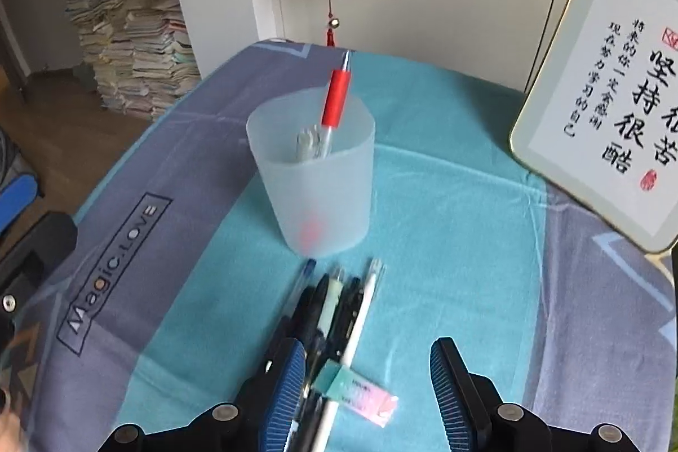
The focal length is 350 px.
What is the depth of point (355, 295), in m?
0.225
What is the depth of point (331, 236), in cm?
23.1
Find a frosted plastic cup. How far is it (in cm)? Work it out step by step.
Pixel: (320, 198)
Opposite edges: (266, 189), (373, 153)
Apparent size = sqrt((373 - 266)^2 + (189 - 153)^2) = 113 px
Actual size: about 6.4 cm
Depth = focal length * actual size / apparent size = 350 * 6.4 / 113 = 19.8 cm
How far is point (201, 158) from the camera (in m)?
0.303
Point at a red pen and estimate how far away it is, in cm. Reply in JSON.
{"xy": [339, 86], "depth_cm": 19.2}
